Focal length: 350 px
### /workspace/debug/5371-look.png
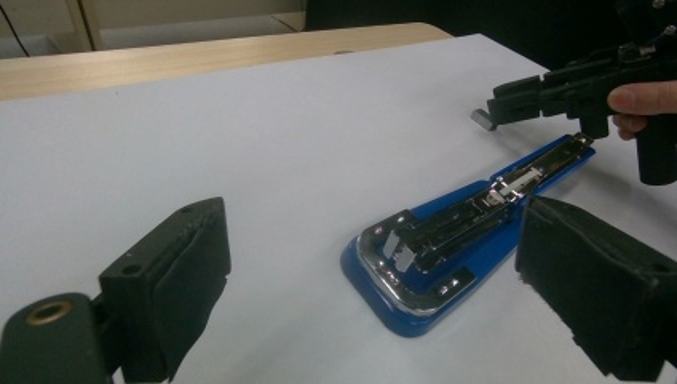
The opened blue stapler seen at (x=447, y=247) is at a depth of 17 cm.
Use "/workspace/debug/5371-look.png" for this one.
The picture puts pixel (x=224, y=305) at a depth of 16 cm.
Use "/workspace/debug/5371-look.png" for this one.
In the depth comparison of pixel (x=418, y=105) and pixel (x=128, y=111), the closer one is pixel (x=128, y=111).
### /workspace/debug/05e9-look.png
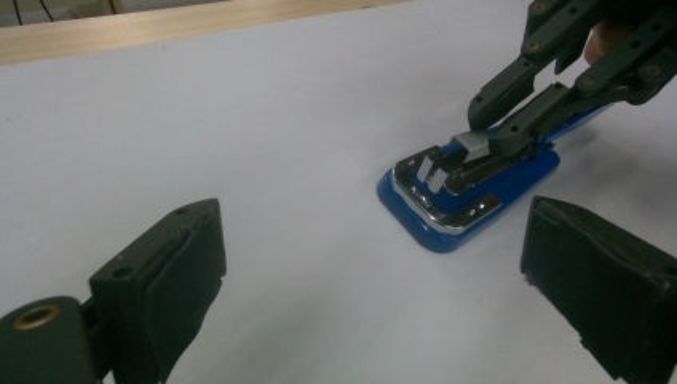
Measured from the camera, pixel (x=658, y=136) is 30 cm away.
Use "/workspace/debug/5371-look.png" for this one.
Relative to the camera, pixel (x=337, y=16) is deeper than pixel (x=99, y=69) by 96 cm.
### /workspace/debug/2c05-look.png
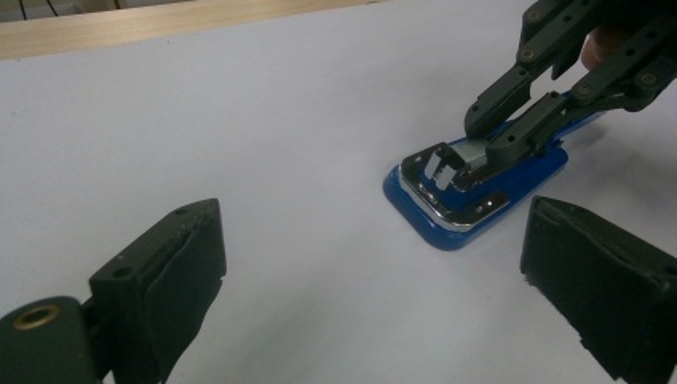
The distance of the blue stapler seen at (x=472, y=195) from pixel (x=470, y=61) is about 19 cm.
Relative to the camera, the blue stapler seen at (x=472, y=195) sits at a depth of 19 cm.
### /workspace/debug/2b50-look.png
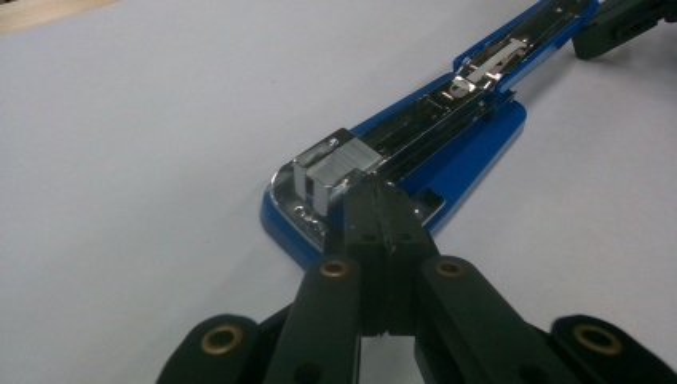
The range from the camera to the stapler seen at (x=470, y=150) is 15 cm.
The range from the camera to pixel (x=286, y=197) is 12 cm.
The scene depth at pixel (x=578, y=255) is 13 cm.
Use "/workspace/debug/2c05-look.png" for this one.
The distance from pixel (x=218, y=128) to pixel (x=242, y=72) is 6 cm.
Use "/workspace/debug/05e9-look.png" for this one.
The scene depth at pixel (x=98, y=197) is 17 cm.
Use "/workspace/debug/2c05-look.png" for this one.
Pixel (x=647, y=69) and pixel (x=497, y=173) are 8 cm apart.
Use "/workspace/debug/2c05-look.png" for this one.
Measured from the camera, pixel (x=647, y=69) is 15 cm away.
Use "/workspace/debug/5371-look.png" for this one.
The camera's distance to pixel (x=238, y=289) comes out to 16 cm.
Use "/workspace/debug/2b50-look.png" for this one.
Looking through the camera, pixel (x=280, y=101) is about 18 cm away.
